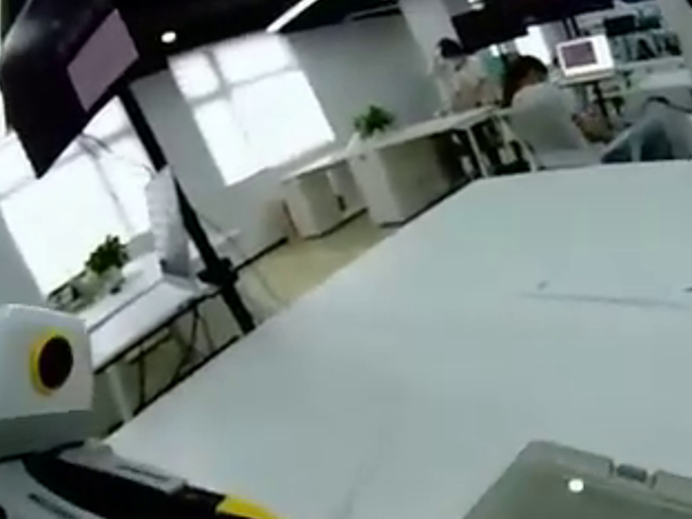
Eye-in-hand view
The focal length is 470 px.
Query: is the point at [76, 178] behind the point at [43, 418] depth-wise
a: Yes b: No
Result: a
Query: is the point at [535, 76] behind the point at [679, 502] depth-wise
a: Yes b: No
Result: a
Query: is the point at [131, 34] behind the point at [100, 355] depth-wise
a: No b: Yes
Result: a
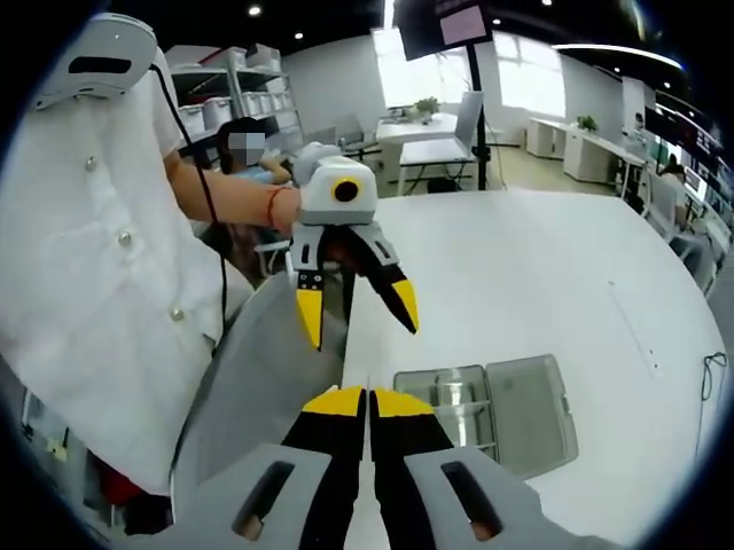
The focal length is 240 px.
Query: is the point at [282, 218] behind the point at [323, 382] depth-wise
a: Yes b: No
Result: b
Query: is the point at [528, 254] behind the point at [371, 234] depth-wise
a: No b: Yes
Result: b
Query: is the point at [553, 335] behind the point at [251, 430] depth-wise
a: Yes b: No
Result: a
